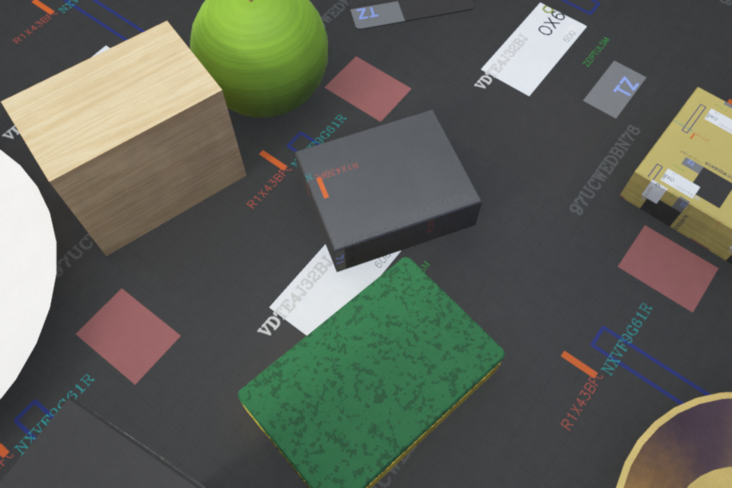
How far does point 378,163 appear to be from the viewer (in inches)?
15.22

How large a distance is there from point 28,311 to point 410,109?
0.831ft

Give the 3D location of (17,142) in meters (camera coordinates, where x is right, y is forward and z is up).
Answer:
(-0.219, 0.427, 0.064)

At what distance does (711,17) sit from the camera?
0.476m

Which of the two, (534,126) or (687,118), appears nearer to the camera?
(687,118)

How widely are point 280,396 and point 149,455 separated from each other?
0.495 feet

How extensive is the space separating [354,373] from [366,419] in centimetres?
2.3

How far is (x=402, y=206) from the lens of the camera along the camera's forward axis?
0.374m

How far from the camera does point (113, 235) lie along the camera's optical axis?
38.1 centimetres

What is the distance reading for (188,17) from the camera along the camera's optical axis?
1.563 feet

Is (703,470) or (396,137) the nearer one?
(703,470)

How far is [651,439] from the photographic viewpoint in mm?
322

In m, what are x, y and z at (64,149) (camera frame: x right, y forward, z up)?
(-0.146, 0.329, 0.046)

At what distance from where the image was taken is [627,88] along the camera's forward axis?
17.61 inches

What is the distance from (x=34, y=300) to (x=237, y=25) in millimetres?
183

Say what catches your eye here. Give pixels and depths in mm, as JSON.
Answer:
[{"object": "box", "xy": [386, 189], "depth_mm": 379}]

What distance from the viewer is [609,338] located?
368 millimetres

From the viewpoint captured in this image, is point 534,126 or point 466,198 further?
point 534,126
